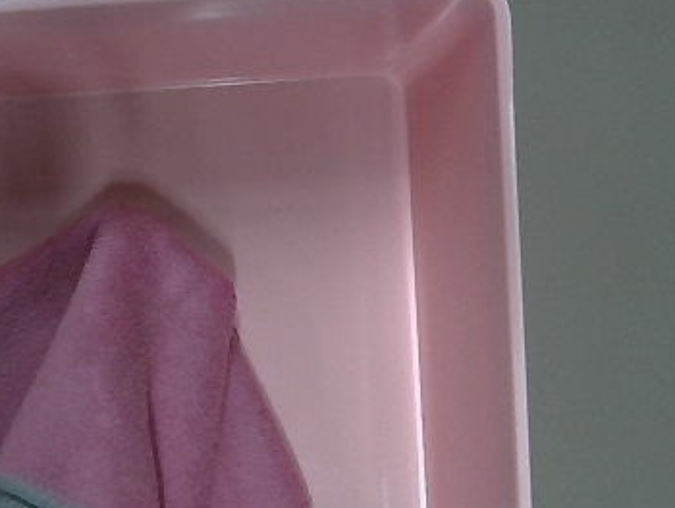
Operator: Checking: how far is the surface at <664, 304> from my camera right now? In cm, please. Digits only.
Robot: 37.4
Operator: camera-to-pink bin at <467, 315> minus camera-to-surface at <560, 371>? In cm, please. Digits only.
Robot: -6.7
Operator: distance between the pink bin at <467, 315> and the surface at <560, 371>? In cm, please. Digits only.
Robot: 8.6
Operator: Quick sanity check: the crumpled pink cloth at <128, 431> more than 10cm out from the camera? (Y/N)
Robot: Y.
